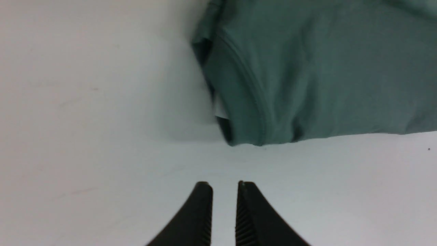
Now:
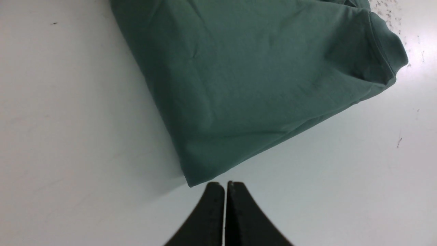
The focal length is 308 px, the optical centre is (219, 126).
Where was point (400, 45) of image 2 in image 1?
out of view
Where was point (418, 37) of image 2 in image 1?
out of view
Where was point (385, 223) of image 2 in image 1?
out of view
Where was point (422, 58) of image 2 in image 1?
out of view
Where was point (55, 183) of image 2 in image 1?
[76, 193]
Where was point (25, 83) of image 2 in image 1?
[68, 29]
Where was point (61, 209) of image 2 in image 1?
[76, 231]
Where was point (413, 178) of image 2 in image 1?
out of view
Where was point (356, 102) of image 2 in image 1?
out of view
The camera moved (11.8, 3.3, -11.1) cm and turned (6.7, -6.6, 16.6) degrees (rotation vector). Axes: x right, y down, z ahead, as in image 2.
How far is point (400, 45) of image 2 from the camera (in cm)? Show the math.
Same point in image 1: out of view, so can't triangulate
Depth ≈ 37.9 cm
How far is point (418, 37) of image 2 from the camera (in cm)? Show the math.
Same point in image 1: out of view, so can't triangulate
Depth ≈ 49.6 cm
